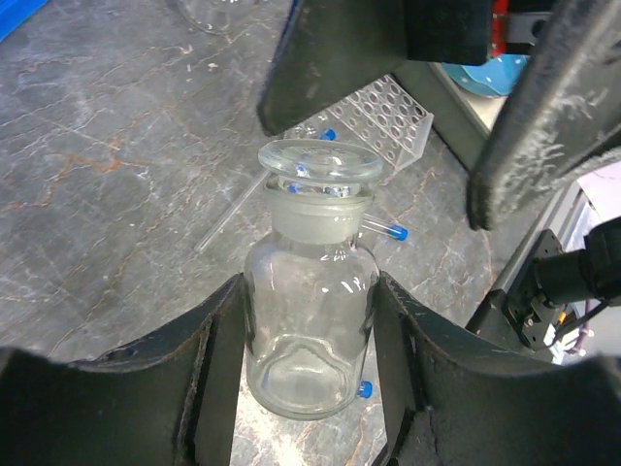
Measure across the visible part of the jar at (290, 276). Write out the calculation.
Actual size ≈ 4.2 cm
Edge pixels: (245, 271), (373, 287)
Size in the image = √((373 - 245)² + (287 - 271)²) = 129 px
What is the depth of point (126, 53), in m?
0.296
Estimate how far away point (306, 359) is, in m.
0.121
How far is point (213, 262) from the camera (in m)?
0.281
